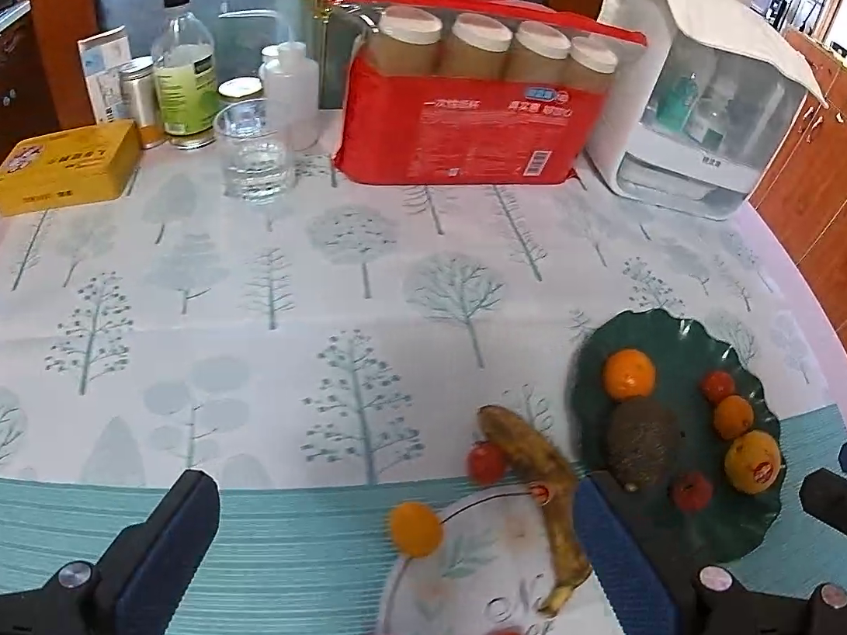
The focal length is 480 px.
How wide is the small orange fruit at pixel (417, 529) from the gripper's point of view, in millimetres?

About 33 millimetres.

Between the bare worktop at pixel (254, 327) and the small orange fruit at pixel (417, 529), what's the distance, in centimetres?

About 20.5 centimetres.

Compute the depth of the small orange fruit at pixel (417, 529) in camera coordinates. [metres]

About 0.277 metres.

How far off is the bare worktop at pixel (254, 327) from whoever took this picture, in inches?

About 14.8 inches.

